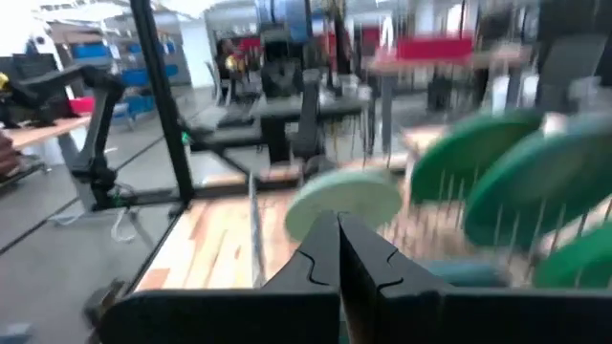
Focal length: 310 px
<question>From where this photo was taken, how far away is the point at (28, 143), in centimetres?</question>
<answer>Approx. 155.9 centimetres.</answer>
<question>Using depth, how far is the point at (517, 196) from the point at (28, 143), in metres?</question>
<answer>Approx. 2.072 metres.</answer>
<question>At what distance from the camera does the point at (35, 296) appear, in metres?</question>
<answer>Approx. 1.721 metres.</answer>
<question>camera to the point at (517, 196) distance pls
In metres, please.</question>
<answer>Approx. 0.453 metres.</answer>
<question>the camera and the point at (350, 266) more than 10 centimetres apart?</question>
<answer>No.</answer>
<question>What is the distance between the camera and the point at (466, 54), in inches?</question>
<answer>Approx. 95.7 inches.</answer>
